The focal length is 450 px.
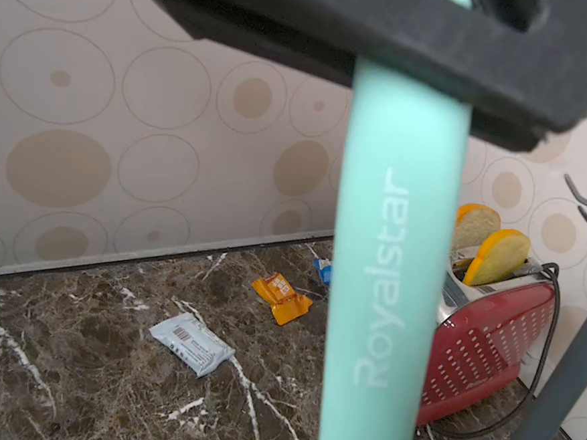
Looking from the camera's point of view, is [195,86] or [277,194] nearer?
[195,86]

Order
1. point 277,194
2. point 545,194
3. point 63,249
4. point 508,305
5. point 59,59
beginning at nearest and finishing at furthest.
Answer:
point 508,305 < point 59,59 < point 545,194 < point 63,249 < point 277,194

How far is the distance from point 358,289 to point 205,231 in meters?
0.727

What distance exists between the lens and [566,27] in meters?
0.063

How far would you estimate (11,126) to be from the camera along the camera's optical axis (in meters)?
0.584

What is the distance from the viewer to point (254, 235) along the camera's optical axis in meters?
0.835

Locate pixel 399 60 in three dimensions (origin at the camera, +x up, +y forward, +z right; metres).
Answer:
(0.022, 0.065, 0.016)

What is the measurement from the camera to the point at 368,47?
6.5cm

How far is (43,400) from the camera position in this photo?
49.9 cm

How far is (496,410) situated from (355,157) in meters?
0.648

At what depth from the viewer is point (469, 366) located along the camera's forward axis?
1.678ft

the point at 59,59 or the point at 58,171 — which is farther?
the point at 58,171

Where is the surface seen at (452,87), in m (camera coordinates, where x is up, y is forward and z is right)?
(0.019, 0.065, 0.025)

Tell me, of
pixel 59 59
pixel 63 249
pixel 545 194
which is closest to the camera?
pixel 59 59

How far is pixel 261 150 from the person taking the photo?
739 millimetres

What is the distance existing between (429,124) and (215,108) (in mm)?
624

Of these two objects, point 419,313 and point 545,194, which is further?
point 545,194

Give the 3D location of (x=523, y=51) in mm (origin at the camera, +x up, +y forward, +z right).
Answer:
(24, 62, 35)

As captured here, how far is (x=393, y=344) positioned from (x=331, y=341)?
1.0 centimetres

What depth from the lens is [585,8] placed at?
6.3cm

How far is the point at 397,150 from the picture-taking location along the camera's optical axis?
0.225 feet

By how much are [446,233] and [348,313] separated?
0.020m

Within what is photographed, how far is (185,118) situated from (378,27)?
0.622m
